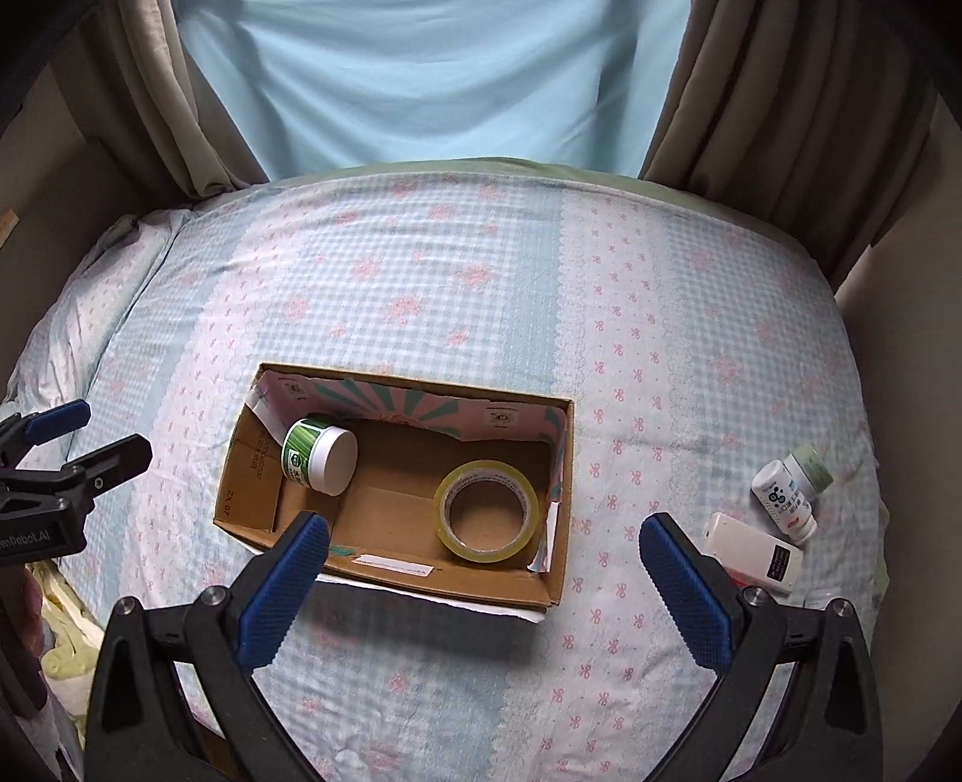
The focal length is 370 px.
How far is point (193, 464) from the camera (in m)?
0.39
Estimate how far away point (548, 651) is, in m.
0.30
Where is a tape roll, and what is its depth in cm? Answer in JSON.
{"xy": [479, 471], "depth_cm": 34.3}
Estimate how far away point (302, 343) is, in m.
0.46
